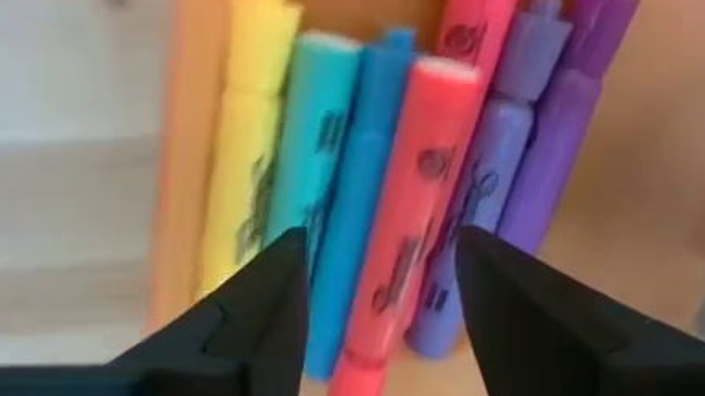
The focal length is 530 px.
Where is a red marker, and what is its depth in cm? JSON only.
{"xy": [440, 97], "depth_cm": 13.1}
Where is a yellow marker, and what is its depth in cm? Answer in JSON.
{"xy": [265, 15], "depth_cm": 13.3}
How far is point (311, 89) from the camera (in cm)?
14.0
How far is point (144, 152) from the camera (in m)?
0.158
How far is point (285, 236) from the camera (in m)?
0.102
